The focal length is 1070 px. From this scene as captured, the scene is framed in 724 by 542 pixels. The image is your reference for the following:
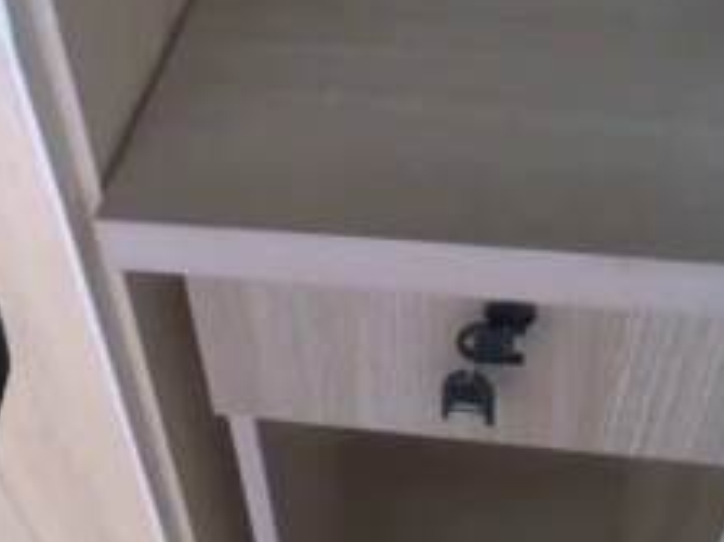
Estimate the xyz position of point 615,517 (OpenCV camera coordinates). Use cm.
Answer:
(23.9, 23.4, 99.6)

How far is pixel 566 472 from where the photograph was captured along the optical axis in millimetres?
1030

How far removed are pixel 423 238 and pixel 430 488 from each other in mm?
623

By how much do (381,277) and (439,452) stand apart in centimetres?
62.8

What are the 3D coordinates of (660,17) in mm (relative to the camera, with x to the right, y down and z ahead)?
(145, -121, 539)

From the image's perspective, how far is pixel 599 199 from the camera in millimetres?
453

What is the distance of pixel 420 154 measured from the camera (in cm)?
47.5

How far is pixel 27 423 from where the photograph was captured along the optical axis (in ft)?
1.826

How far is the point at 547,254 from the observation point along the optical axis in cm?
43.2

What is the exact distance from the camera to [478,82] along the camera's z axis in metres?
0.509

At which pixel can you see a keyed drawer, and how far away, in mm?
[482,381], 486 mm

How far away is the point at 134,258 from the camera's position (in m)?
0.457

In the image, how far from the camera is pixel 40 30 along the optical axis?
40.5 centimetres

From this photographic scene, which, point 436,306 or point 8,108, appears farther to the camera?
point 436,306

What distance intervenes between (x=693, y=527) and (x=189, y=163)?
0.412 metres

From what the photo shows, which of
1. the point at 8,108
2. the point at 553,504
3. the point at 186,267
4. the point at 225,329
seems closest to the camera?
the point at 8,108

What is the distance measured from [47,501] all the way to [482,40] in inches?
14.04

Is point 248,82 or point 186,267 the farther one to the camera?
point 248,82
